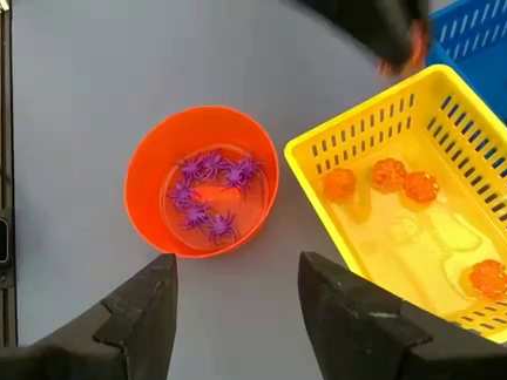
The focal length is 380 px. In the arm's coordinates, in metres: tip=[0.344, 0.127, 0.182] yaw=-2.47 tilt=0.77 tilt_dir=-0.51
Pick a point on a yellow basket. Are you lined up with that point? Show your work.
Yellow basket: at (501, 215)
Going straight down, the gripper lands at: (301, 318)
Offset right in the image ≈ 0.129 m
Offset up in the image ≈ 0.060 m
Image right, in the arm's axes = (cos(yaw), sin(yaw)) = (cos(-2.47), sin(-2.47)) = (-0.783, -0.622)
Image up, in the arm's axes = (-sin(yaw), cos(yaw)) = (0.622, -0.783)
Move = offset right * image right + offset up * image up = 0.129 * (-0.783, -0.622) + 0.060 * (0.622, -0.783) = (-0.064, -0.127) m
New position = tip + move = (0.344, 0.127) + (-0.064, -0.127) = (0.280, 0.000) m
Distance to move = sqrt((-0.064)^2 + (-0.127)^2) = 0.142 m
Lined up (within 0.02 m)? 0.142 >= 0.02, so no
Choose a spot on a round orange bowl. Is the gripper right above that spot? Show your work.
Round orange bowl: at (209, 128)
Going straight down, the gripper lands at: (301, 318)
Offset right in the image ≈ -0.058 m
Offset up in the image ≈ 0.148 m
Image right, in the arm's axes = (cos(yaw), sin(yaw)) = (cos(-2.47), sin(-2.47)) = (-0.783, -0.622)
Image up, in the arm's axes = (-sin(yaw), cos(yaw)) = (0.622, -0.783)
Move = offset right * image right + offset up * image up = -0.058 * (-0.783, -0.622) + 0.148 * (0.622, -0.783) = (0.137, -0.080) m
New position = tip + move = (0.344, 0.127) + (0.137, -0.080) = (0.481, 0.047) m
Distance to move = sqrt(0.137^2 + (-0.080)^2) = 0.159 m
Lined up (within 0.02 m)? 0.159 >= 0.02, so no
